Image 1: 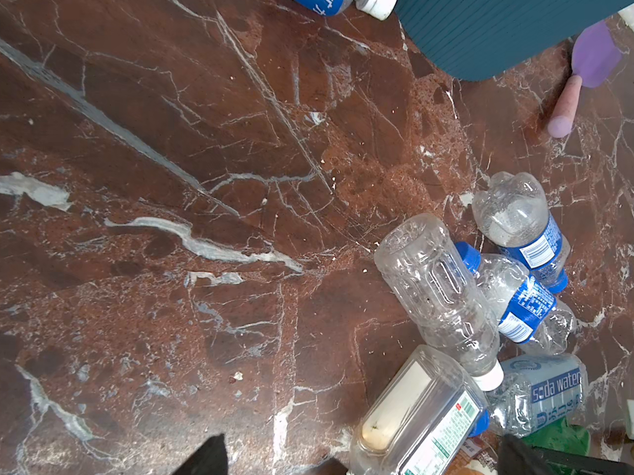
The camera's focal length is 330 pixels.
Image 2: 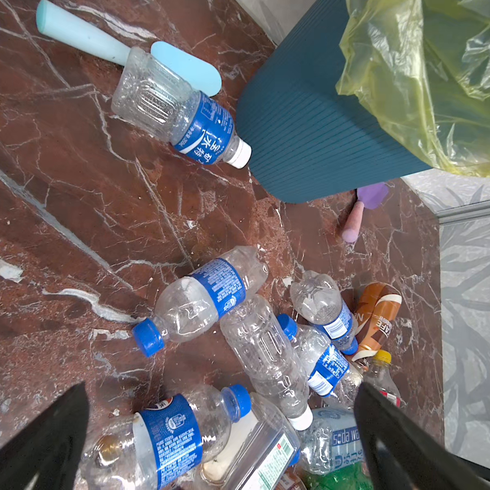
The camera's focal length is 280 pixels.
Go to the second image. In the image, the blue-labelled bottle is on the left.
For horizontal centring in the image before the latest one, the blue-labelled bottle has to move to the left.
